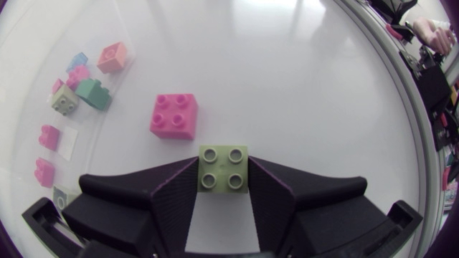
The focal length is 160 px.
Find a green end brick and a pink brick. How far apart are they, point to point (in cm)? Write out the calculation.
Green end brick: pixel (224, 158), depth ≈ 10.0 cm
Pink brick: pixel (173, 122), depth ≈ 11.1 cm
Gap across the image ≈ 4.2 cm
Depth gap = 11.1 − 10.0 = 1.1 cm
Straight-line distance = √(gap across the image² + depth gap²) = √(4.2² + 1.1²) = 4.3 cm
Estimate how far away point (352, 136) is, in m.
0.117
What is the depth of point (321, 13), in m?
0.205
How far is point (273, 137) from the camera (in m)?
0.124
